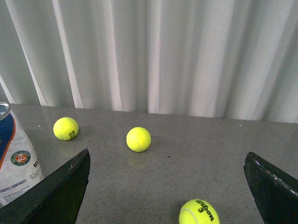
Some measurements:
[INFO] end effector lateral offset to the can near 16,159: 22 cm left
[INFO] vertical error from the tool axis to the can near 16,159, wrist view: 14 cm down
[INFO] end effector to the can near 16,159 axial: 14 cm
